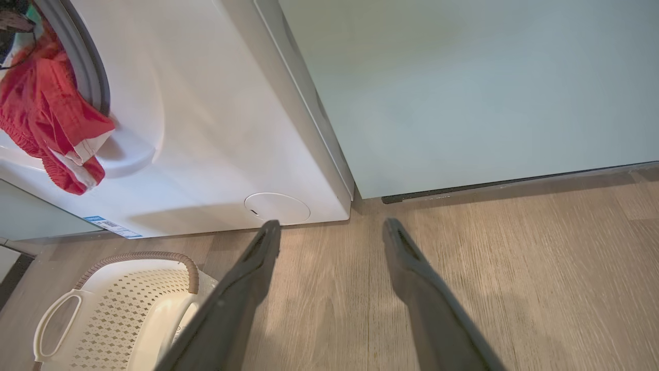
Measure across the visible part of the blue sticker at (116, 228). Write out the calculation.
Physical size ≈ 11.1 cm
Opposite edges: (88, 216), (137, 238)
Apparent size = √((137 - 88)² + (238 - 216)²) = 54 px
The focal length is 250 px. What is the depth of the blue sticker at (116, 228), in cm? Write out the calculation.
Depth = focal length × physical size / apparent size = 250 × 11.1 / 54 = 51.4 cm
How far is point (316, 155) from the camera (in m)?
0.308
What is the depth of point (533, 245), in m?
0.353
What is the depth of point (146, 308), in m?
0.497
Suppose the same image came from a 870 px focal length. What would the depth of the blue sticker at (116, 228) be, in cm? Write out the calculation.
Depth = focal length × physical size / apparent size = 870 × 11.1 / 54 = 178.8 cm
